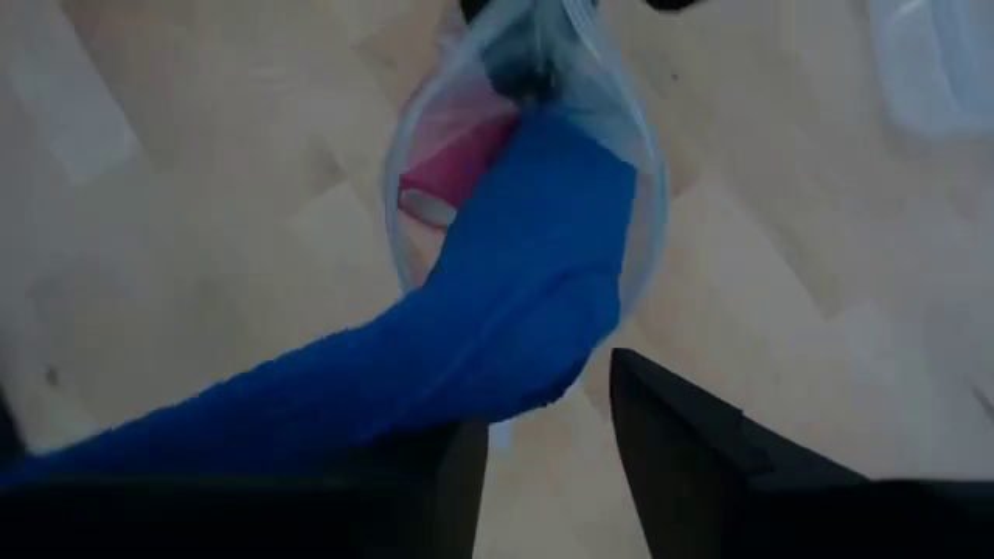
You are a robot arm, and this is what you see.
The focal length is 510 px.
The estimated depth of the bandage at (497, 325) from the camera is 8.7 cm.
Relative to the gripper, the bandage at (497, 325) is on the left.
